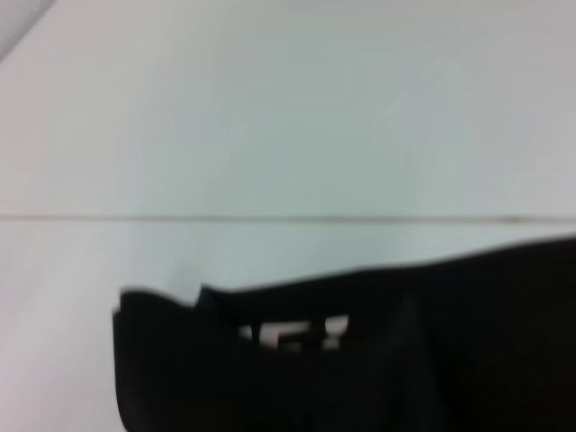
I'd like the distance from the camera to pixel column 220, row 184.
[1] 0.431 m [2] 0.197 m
1

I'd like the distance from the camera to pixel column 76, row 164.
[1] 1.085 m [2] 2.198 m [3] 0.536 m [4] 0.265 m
3

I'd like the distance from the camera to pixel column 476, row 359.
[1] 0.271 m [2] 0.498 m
1

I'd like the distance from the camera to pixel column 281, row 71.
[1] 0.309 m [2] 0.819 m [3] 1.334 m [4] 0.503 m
4

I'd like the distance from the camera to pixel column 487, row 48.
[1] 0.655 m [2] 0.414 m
2

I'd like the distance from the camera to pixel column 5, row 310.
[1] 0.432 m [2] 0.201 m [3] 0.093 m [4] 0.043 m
1

